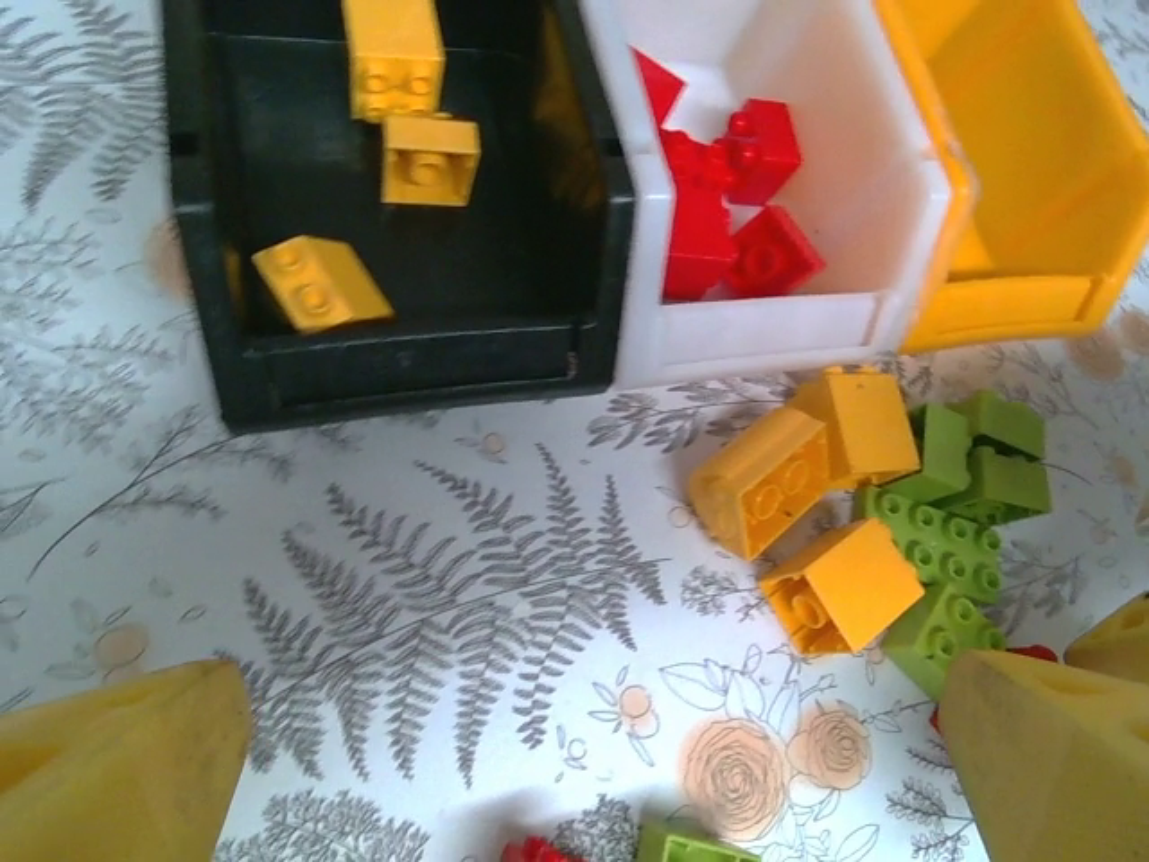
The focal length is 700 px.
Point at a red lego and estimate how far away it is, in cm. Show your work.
Pixel: (760, 139)
Opposite edges: (728, 156), (797, 147)
Size in pixels = sqrt((797 - 728)^2 + (156 - 147)^2) = 70 px
Real size ≈ 2.9 cm
Depth = focal length * real size / size in pixels = 700 * 2.9 / 70 = 29.0 cm
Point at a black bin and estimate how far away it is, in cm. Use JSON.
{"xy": [505, 286], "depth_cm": 26.5}
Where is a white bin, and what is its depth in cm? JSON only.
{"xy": [868, 196], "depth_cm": 26.5}
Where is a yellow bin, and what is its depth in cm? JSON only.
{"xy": [1011, 79], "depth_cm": 32.9}
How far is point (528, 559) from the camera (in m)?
0.24
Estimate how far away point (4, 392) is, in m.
0.21
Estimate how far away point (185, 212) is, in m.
0.16
